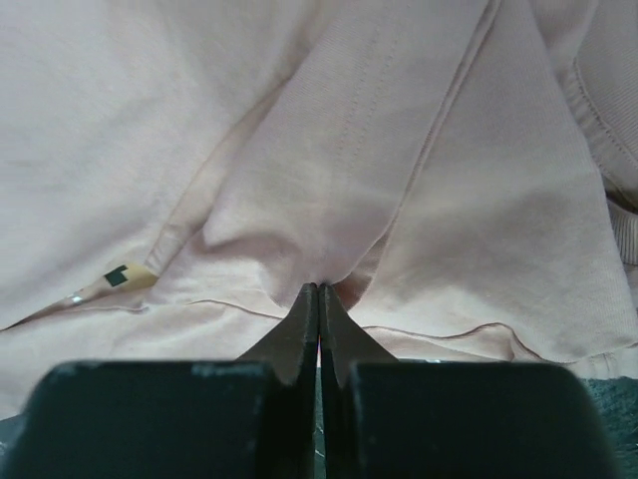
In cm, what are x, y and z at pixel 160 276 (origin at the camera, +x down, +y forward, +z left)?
(1.8, 20.6, 8.6)

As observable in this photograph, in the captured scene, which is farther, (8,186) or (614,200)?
(8,186)

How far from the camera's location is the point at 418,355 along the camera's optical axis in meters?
0.190

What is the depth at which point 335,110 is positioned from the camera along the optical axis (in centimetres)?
13.3

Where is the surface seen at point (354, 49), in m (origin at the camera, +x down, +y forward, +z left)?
(-0.061, 0.122, -0.010)

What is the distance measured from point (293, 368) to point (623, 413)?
0.240 meters

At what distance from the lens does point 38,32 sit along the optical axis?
0.496 ft

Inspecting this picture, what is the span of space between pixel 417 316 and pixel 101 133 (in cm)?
16.1

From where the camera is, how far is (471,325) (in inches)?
6.42

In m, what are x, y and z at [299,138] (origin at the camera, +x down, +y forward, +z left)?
(-0.038, 0.141, 0.008)

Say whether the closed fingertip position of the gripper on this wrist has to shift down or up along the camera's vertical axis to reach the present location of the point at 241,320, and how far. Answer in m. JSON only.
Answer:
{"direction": "down", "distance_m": 0.024}

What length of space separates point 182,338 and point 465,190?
194mm

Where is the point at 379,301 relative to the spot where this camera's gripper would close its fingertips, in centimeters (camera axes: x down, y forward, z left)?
(0.5, 1.6, -2.6)

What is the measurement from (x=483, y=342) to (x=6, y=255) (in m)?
0.294

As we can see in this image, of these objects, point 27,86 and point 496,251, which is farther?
point 27,86

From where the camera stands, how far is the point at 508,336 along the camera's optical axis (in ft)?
0.529

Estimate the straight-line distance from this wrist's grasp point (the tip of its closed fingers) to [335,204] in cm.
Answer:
3.5

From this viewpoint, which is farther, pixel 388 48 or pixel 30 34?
pixel 30 34

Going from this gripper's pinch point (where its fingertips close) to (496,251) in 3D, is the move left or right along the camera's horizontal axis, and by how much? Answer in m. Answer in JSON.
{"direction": "right", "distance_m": 0.065}

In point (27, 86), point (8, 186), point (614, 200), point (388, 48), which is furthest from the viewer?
point (8, 186)

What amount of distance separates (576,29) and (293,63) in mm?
87

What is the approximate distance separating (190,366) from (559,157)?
129mm

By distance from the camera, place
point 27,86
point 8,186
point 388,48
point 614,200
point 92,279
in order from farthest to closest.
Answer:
point 92,279 → point 8,186 → point 27,86 → point 614,200 → point 388,48

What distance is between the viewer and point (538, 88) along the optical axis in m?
0.116

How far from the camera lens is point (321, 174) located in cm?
14.6

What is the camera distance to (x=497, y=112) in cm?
12.2

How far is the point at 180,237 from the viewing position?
7.72 inches
